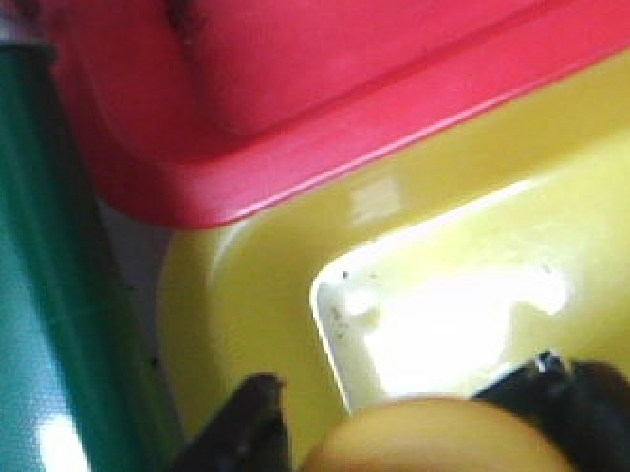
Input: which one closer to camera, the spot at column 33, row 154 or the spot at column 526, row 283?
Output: spot at column 33, row 154
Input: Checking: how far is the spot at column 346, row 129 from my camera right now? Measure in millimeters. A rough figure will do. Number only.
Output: 194
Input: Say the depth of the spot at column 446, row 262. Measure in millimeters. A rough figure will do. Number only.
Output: 217
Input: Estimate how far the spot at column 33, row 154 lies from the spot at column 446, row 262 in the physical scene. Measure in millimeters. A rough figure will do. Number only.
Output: 93
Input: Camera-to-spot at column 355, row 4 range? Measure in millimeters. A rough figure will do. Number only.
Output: 225
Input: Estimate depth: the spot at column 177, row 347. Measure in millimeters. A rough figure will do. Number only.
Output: 200
